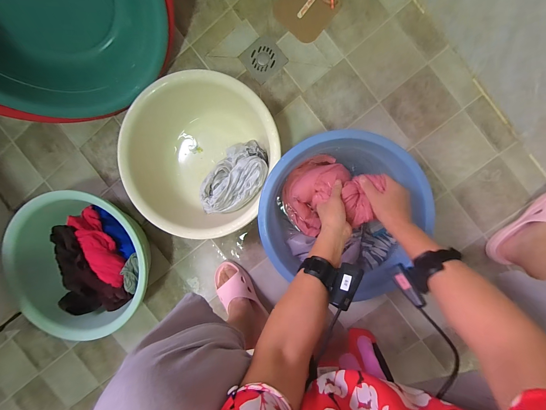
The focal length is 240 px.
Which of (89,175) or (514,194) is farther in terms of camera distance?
(89,175)

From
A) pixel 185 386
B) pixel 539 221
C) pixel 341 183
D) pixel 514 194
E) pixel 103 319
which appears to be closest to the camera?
pixel 185 386

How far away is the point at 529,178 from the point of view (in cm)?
63.0

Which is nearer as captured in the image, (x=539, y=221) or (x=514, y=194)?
(x=539, y=221)

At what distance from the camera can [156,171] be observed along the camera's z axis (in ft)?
2.178

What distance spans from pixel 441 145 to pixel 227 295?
70.3cm

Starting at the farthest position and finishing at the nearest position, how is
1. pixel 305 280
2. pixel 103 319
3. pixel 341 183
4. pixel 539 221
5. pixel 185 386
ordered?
pixel 103 319
pixel 539 221
pixel 341 183
pixel 305 280
pixel 185 386

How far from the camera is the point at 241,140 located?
68.3 centimetres

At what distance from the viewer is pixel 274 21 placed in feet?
2.139

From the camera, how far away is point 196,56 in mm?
678

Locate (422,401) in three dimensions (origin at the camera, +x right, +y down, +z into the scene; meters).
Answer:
(0.170, 0.222, 0.276)

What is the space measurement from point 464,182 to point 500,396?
0.531 metres

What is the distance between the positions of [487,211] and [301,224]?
0.492 metres

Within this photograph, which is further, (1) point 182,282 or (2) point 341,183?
(1) point 182,282

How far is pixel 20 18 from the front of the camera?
599 millimetres

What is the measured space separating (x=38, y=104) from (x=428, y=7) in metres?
0.991

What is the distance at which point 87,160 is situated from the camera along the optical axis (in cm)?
72.9

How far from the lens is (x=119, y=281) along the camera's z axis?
2.148ft

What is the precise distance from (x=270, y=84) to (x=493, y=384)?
71.5 cm

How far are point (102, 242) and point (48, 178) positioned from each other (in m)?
0.309

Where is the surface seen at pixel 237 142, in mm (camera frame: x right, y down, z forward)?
(-100, -178, 691)

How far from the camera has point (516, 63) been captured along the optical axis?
1.671ft

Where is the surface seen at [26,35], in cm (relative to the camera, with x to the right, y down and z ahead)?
(-61.7, -42.3, 60.9)
